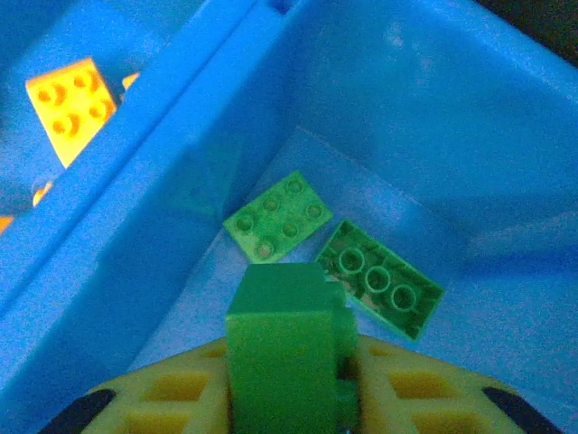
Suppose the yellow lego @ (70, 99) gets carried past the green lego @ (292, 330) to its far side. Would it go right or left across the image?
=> right
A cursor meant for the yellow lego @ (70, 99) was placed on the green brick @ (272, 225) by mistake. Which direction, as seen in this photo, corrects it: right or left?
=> left
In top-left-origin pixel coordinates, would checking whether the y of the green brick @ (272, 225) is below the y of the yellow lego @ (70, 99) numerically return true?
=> no
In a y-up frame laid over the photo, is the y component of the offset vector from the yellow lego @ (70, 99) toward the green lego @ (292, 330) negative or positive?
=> negative
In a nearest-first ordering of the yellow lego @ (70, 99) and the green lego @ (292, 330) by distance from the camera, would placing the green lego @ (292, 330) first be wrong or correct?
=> correct
